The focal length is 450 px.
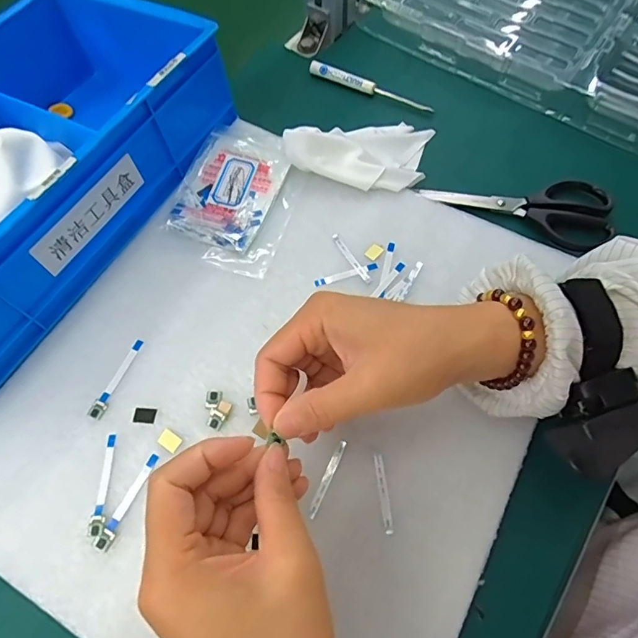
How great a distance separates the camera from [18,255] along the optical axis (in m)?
0.292

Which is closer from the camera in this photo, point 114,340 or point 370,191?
point 114,340

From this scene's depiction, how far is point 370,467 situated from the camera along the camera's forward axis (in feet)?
0.947

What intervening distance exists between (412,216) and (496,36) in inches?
10.59

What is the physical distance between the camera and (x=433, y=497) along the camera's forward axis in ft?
0.927

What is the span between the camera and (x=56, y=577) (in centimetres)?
26.5

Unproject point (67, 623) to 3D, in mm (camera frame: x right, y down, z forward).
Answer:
(-143, 172, 256)

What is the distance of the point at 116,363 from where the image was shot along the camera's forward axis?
0.321m

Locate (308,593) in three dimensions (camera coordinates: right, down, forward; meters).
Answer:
(-0.004, 0.116, 0.190)

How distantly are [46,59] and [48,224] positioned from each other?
0.811ft

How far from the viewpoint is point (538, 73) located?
1.390 ft

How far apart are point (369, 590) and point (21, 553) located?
208 millimetres

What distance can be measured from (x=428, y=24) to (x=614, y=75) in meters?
0.186

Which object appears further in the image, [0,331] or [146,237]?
[146,237]

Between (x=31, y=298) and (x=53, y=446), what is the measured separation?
10.2 centimetres

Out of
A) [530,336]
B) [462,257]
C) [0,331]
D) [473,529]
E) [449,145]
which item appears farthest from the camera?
[449,145]

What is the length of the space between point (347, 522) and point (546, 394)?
0.139 metres

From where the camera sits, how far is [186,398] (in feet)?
1.016

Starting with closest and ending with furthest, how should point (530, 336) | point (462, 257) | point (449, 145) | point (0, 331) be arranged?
point (530, 336) < point (0, 331) < point (462, 257) < point (449, 145)

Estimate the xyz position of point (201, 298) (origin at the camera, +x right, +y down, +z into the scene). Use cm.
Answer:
(-8.9, -1.5, 34.3)

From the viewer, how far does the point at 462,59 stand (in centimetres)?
45.0

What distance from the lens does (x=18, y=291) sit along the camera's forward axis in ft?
0.991
